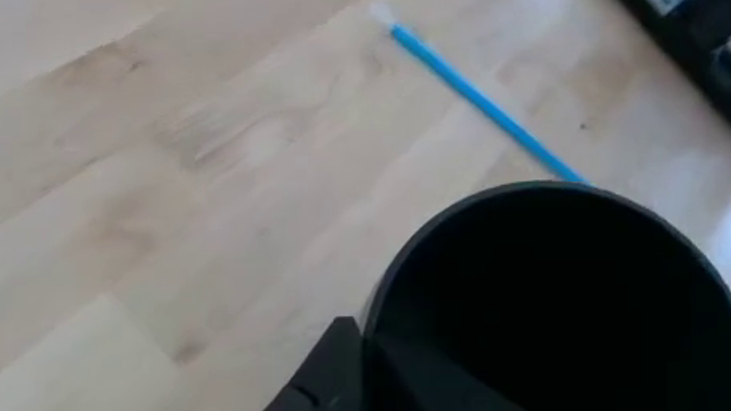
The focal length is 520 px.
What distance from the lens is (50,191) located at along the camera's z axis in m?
0.207

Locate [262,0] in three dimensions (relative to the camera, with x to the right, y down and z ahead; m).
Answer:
(-0.062, -0.121, 0.311)

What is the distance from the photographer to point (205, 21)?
28.4 centimetres

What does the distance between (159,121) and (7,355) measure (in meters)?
0.124

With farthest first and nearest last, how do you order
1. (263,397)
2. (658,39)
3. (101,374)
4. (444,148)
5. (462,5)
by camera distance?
1. (658,39)
2. (462,5)
3. (444,148)
4. (263,397)
5. (101,374)

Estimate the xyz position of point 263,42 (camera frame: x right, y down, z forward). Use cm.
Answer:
(-5.9, -9.2, 29.8)

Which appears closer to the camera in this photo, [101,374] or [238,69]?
[101,374]

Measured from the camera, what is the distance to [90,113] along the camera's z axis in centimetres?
23.0

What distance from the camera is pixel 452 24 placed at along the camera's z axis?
394 millimetres

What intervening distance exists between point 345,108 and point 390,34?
0.078 meters

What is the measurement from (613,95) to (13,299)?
1.505 feet

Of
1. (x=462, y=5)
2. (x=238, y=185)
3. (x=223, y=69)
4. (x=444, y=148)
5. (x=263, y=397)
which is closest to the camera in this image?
(x=263, y=397)

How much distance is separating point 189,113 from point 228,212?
0.182 ft

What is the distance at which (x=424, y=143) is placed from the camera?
0.330 meters

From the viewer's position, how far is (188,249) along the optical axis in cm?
22.7

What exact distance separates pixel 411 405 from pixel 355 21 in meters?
0.308

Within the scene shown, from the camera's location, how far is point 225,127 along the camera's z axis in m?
0.263

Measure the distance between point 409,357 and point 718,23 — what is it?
0.579 meters

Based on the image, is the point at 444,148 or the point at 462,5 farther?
the point at 462,5

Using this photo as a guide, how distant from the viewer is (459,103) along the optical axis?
362mm

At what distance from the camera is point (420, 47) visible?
36.2 centimetres

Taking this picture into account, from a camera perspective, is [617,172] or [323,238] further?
[617,172]

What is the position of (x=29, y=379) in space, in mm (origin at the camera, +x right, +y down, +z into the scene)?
(-125, 64, 176)
